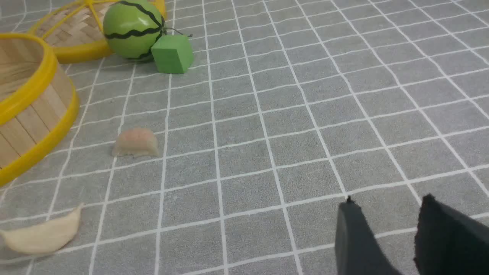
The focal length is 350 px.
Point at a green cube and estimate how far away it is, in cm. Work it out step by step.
Pixel: (172, 52)
Edges: (152, 54), (192, 54)
Size in pixels = 192 − 152 = 40 px
True size ≈ 4.9 cm
Depth = focal length × true size / size in pixels = 350 × 4.9 / 40 = 42.9 cm
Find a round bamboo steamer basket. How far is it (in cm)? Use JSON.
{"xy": [39, 101], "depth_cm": 33.7}
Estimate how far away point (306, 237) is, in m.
0.245
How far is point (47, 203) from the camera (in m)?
0.303
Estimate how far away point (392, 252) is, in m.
0.229
